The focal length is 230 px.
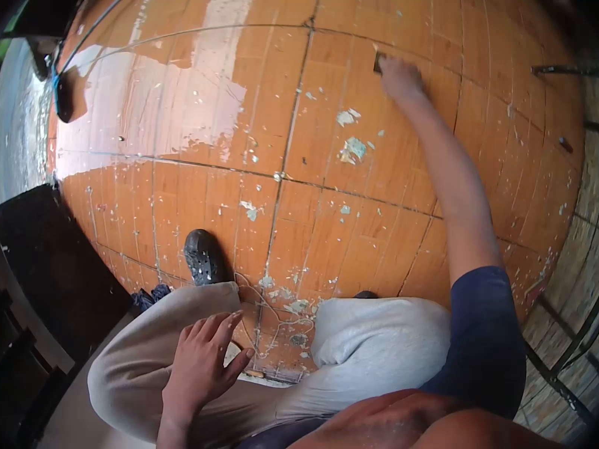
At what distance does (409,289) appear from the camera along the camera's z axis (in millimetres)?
625

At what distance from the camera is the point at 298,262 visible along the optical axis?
62.6 centimetres

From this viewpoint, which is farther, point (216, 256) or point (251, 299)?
point (251, 299)

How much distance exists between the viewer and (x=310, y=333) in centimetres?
71.1

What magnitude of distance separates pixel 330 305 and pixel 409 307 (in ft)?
1.114

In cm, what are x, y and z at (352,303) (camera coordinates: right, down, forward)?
(11.8, 17.5, 48.0)

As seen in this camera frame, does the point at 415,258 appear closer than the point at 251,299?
Yes

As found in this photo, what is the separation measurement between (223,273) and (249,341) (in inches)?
12.70

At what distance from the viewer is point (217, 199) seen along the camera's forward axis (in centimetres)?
58.7

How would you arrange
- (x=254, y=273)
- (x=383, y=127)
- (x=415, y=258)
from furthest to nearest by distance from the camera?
(x=254, y=273), (x=415, y=258), (x=383, y=127)

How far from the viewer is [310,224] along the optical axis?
0.584m

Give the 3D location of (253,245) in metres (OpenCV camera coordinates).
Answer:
(-0.125, 0.057, 0.620)

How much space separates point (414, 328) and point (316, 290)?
1.402ft

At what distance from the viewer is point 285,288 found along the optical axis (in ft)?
2.163

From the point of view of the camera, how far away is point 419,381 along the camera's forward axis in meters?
0.201

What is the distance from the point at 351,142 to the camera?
1.654ft

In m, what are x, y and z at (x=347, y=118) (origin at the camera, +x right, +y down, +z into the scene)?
(0.111, -0.244, 0.486)

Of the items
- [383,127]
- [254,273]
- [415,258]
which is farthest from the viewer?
[254,273]

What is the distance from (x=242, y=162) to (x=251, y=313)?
47.8 centimetres

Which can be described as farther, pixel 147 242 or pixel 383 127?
pixel 147 242

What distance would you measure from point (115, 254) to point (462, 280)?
1071mm

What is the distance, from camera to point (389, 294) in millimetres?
634

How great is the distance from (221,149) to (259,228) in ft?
0.759
